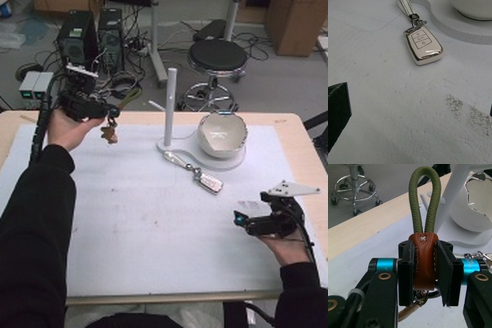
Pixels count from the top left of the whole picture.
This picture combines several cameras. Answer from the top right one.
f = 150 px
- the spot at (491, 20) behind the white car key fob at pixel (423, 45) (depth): 1.2in
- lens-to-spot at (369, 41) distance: 9.3in
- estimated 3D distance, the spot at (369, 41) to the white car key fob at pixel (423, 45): 3.6in
